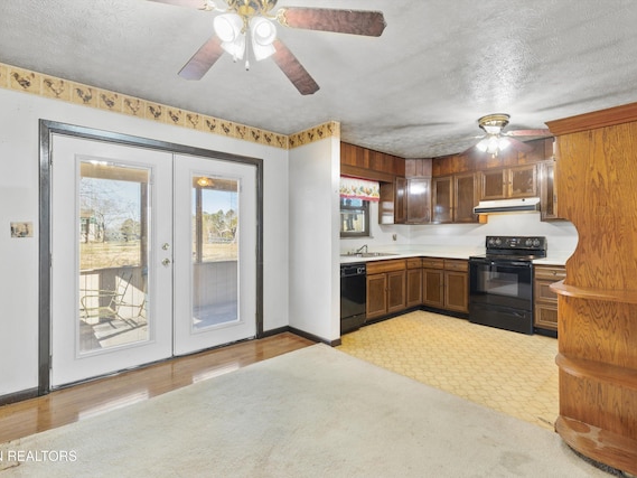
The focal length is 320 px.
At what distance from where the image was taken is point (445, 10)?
1726mm

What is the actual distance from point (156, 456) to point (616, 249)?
2.89 m

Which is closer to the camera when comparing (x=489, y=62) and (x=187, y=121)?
(x=489, y=62)

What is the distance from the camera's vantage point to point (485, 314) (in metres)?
4.32

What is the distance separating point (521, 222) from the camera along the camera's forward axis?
463cm

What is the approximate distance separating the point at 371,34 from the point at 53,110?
2674mm

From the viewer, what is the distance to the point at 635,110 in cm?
169

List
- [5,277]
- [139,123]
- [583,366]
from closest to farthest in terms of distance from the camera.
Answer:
[583,366] → [5,277] → [139,123]

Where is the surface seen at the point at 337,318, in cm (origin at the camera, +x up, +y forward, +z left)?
(-91, 372, -23)

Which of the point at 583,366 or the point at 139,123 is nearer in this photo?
the point at 583,366

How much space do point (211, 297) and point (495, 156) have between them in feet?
12.7

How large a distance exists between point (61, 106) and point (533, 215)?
550 centimetres

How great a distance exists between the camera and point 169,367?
316 centimetres

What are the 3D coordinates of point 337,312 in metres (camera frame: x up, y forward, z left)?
(-0.85, 3.72, -0.23)

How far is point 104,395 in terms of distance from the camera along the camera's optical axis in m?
2.62

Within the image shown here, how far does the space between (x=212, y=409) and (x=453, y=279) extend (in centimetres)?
370

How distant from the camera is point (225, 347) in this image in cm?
366

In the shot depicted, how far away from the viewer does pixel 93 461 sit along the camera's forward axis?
73.2 inches

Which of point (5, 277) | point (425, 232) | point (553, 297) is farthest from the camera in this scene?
point (425, 232)

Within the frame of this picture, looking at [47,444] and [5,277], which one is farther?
[5,277]

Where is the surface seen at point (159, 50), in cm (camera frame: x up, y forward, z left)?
(126, 223, 106)

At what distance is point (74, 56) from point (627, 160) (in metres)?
3.58

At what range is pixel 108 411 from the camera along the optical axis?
2382 mm
